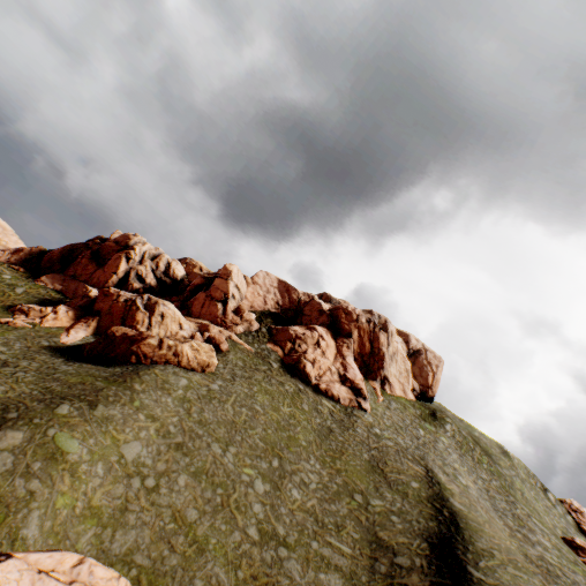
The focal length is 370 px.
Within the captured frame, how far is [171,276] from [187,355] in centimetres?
2536

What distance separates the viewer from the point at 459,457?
48.3 m

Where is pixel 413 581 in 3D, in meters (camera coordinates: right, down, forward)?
(7.01, 16.64, 21.70)

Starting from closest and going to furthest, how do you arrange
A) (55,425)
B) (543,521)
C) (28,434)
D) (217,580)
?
(217,580) → (28,434) → (55,425) → (543,521)

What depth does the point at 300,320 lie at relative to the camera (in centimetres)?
5685

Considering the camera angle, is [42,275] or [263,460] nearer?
[263,460]

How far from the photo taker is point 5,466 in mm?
18246

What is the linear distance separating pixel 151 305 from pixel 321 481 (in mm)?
25947

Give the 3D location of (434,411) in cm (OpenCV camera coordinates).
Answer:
(2208, 1839, 5722)

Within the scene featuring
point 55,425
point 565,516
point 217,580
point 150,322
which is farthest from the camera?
point 565,516

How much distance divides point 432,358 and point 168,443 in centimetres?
5176

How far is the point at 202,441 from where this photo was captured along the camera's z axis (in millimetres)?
27303

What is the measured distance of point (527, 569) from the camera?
23.9 m

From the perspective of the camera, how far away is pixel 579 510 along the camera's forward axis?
60.5 metres

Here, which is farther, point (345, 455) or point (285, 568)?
point (345, 455)

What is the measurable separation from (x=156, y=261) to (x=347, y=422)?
35.5 meters

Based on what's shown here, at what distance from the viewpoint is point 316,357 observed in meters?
47.4

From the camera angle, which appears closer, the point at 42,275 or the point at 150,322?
the point at 150,322

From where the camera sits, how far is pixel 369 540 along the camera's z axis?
25302 millimetres

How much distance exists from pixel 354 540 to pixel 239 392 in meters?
15.5

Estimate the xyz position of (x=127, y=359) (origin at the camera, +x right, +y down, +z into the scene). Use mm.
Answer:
(-13873, 5601, 32074)

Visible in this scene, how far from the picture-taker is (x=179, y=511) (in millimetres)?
21609

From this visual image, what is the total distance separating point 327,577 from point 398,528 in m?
7.74
